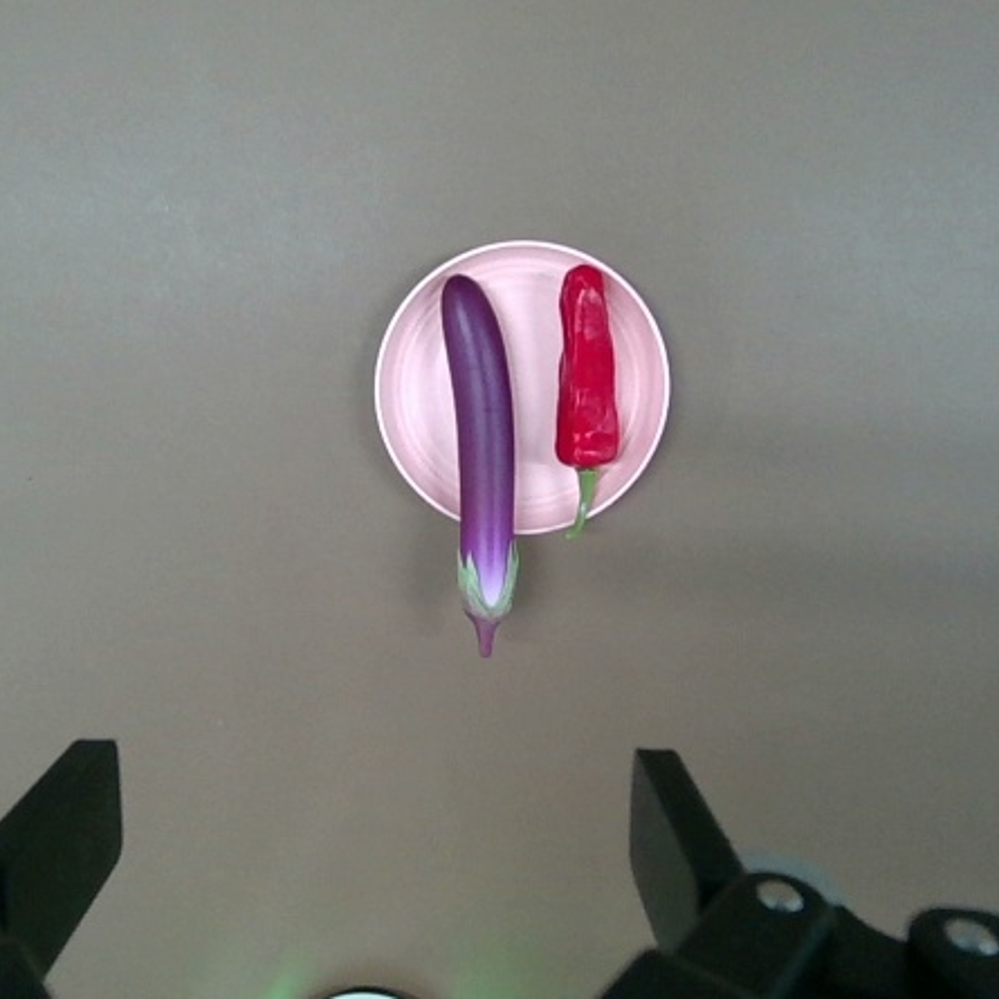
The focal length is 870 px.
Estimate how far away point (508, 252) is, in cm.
57.6
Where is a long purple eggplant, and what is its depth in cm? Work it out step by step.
Location: (472, 326)
Edge pixels: (471, 280), (495, 634)
Apparent size = √((495 − 471)² + (634 − 280)²) = 355 px
Physical size ≈ 23.3 cm
Depth = focal length × physical size / apparent size = 870 × 23.3 / 355 = 57.1 cm
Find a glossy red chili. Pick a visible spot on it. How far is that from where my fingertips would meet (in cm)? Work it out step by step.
Where the fingertips would meet: at (376, 798), depth ≈ 16.4 cm
Glossy red chili: at (587, 432), depth ≈ 56.6 cm
Ahead = object depth − fingertip depth = 56.6 − 16.4 = 40.2 cm
Right of the fingertips ≈ 11.1 cm
Down from the fingertips ≈ -8.7 cm
Distance = √(ahead² + right² + down²) = √(40.2² + 11.1² + (-8.7)²) = 42.6 cm
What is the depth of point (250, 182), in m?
0.60
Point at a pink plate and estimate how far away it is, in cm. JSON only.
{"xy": [521, 275], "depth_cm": 59.1}
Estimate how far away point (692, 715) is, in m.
0.65
